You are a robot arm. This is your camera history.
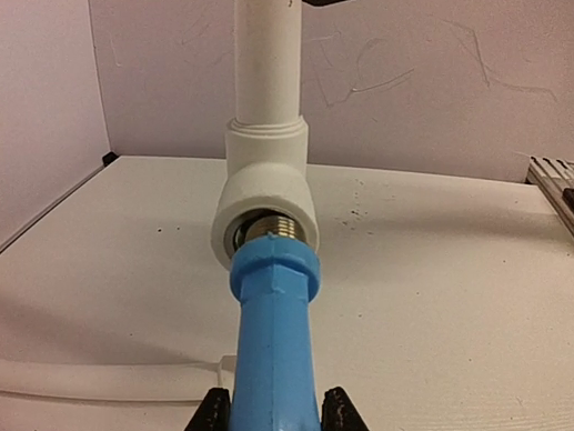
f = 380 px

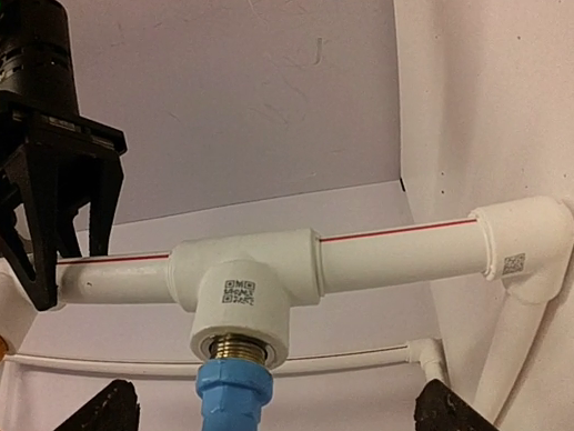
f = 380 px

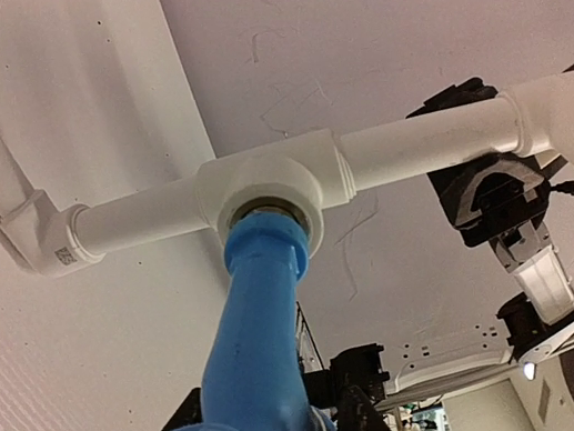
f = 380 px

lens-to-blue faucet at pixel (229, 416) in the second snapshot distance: 108mm
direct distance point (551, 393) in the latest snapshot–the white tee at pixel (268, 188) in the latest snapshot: 5091mm
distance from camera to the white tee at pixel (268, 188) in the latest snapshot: 127mm
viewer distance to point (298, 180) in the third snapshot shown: 135mm
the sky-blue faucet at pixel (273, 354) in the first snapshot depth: 85mm
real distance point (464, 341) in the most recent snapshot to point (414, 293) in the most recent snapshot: 199mm
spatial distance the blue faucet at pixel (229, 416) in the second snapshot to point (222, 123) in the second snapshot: 561mm
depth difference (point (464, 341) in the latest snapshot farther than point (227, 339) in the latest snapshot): 402mm
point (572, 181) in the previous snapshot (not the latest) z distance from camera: 139mm
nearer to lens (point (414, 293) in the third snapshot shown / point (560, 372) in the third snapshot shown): point (414, 293) in the third snapshot shown
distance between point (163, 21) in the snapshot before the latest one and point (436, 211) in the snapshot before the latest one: 444mm
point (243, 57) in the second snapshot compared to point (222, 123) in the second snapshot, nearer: point (243, 57) in the second snapshot
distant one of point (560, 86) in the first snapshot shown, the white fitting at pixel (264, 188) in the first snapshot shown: point (560, 86) in the first snapshot shown
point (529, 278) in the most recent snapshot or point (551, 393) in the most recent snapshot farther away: point (551, 393) in the most recent snapshot
